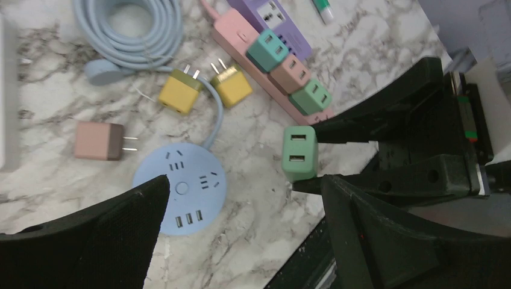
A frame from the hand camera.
If a laser pointer held at the brown adapter at (100, 135) put its dot on the teal plug at (269, 51), in which direction across the image was it shining, left or right?
right
If the teal plug at (269, 51) were shoved straight toward the brown adapter at (100, 135), which way would it slide in the camera's view, right or left?
left
